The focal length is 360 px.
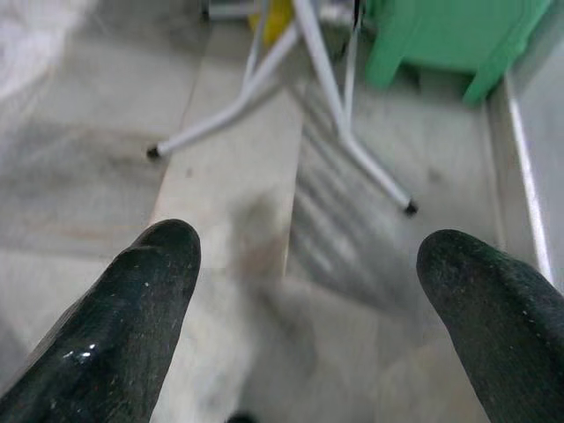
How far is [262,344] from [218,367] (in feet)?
0.287

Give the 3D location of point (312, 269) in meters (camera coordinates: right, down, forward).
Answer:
(0.056, 0.118, 0.754)

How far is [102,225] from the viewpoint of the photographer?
0.764 m

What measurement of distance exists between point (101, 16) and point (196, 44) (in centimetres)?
28.0

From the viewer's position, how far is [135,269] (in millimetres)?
71

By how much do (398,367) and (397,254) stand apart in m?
0.231

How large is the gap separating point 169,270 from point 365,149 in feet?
2.791

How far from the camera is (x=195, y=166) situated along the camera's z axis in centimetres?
82.4

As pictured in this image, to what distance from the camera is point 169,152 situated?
82.9cm

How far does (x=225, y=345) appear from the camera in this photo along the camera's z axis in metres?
0.668

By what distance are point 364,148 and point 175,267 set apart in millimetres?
848

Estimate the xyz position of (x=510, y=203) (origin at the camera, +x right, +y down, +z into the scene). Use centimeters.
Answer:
(52.8, -2.3, 83.7)

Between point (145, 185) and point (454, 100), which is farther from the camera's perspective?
point (454, 100)

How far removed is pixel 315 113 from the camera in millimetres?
909

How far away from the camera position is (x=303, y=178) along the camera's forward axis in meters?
0.836

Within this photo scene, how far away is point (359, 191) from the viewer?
2.744 ft

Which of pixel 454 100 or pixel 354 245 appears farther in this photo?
pixel 454 100

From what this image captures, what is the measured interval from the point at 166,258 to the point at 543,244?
0.872m

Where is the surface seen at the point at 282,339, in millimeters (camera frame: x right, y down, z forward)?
(-6, 242, 684)

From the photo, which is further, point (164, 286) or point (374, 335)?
point (374, 335)

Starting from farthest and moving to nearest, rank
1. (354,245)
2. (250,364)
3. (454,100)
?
(454,100), (354,245), (250,364)

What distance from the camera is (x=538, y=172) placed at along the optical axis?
78.6cm

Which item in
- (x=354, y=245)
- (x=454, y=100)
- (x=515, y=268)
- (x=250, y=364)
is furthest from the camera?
(x=454, y=100)
